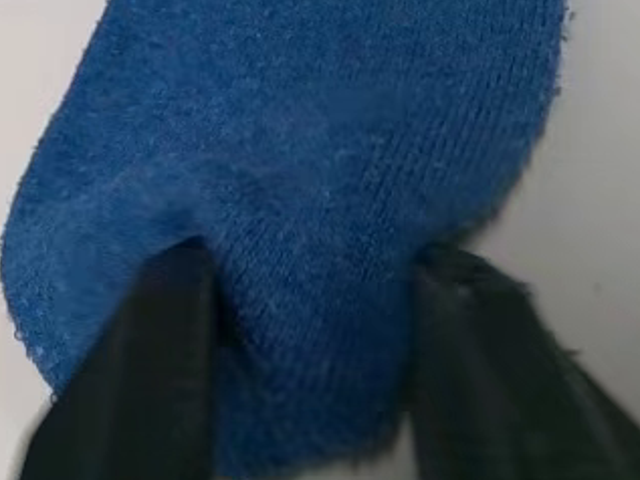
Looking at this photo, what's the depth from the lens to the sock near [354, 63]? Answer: Approximately 109 mm.
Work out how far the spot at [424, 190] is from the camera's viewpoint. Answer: Maybe 97 mm.
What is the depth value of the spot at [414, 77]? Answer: Roughly 105 mm.
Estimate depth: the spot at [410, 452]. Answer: Its depth is about 92 mm.
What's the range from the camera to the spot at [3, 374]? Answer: Looks like 116 mm.
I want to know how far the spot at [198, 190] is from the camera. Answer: 99 mm or so.
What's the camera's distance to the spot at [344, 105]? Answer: The camera is 105 mm from the spot at [344, 105].
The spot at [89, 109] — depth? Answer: I'd say 123 mm.
